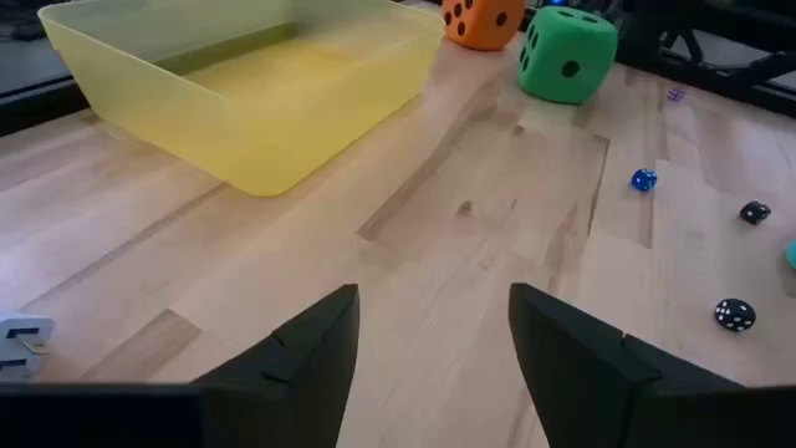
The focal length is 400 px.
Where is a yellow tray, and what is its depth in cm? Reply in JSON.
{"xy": [250, 82], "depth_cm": 36.2}
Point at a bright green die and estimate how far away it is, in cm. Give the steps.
Position in the image: (567, 54)
Edge pixels: (524, 44), (609, 67)
Size in the image = sqrt((609 - 524)^2 + (67 - 44)^2) = 88 px
Real size: about 9.1 cm
Distance = focal length * real size / size in the image = 400 * 9.1 / 88 = 41.4 cm
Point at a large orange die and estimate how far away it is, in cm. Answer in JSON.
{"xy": [481, 20], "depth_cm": 50.0}
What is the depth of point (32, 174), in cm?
23.7
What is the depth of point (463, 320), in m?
0.210
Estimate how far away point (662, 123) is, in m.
0.450
